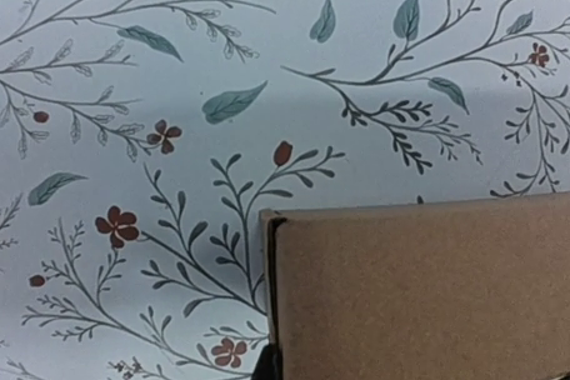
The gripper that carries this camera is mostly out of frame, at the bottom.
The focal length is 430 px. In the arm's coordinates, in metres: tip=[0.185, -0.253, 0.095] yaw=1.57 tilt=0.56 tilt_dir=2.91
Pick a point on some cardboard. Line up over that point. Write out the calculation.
Cardboard: pixel (408, 309)
Where the gripper would land: (287, 364)
Offset right in the image ≈ 0.022 m
Offset up in the image ≈ 0.018 m
Image right, in the arm's axes = (cos(yaw), sin(yaw)) = (cos(1.57), sin(1.57)) = (0.001, 1.000)
Image up, in the arm's axes = (-sin(yaw), cos(yaw)) = (-1.000, 0.001)
Move = offset right · image right + offset up · image up = 0.022 · (0.001, 1.000) + 0.018 · (-1.000, 0.001) = (-0.018, 0.022) m
New position = tip + move = (0.185, -0.253) + (-0.018, 0.022) = (0.167, -0.231) m
Distance to move = √((-0.018)² + 0.022²) = 0.028 m
Lined up before the move (within 0.02 m)? 0.028 ≥ 0.02, so no
